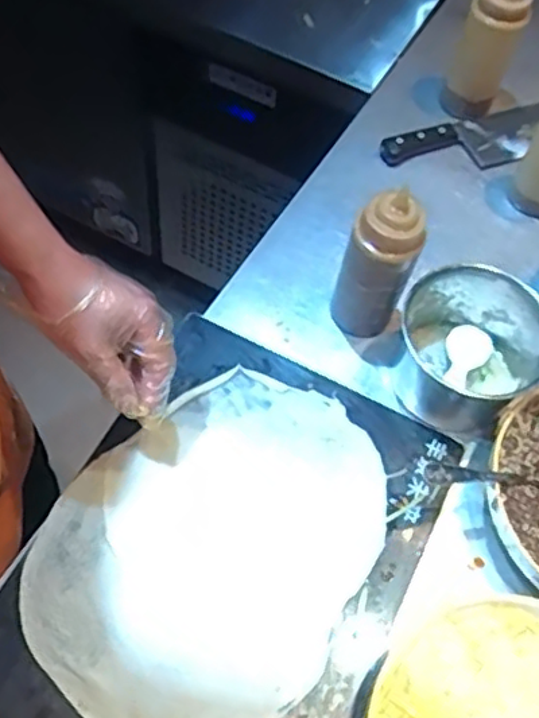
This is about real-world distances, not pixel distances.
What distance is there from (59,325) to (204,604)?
26.4cm

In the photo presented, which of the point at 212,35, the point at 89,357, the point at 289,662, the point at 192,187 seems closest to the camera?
the point at 89,357

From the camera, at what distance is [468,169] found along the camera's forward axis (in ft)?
3.050

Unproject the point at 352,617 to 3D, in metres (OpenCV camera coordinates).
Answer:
(0.069, 0.217, 0.635)

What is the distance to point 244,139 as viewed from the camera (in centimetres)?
117.1

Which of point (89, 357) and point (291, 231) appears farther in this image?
point (291, 231)

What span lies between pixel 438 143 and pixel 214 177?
471 millimetres

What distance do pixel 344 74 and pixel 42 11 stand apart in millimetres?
631

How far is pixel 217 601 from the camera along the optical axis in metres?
0.630

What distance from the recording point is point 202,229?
4.609ft

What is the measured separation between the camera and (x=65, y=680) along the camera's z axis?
579mm

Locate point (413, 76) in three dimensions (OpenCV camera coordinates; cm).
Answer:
(18.9, -37.3, 100.9)

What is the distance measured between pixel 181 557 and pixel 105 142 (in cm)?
97.0

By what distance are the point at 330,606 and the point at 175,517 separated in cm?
15.2

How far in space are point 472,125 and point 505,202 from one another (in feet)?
0.406

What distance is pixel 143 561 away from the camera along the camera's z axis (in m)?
0.636

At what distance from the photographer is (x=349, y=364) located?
0.786 m

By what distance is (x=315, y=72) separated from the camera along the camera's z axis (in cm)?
99.8

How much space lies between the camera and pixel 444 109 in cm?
97.3

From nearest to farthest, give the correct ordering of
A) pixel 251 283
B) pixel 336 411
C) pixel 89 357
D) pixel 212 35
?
pixel 89 357 → pixel 336 411 → pixel 251 283 → pixel 212 35

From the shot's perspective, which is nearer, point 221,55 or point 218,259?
point 221,55

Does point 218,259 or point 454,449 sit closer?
point 454,449

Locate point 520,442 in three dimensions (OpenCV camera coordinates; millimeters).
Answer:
(227, 76, 694)
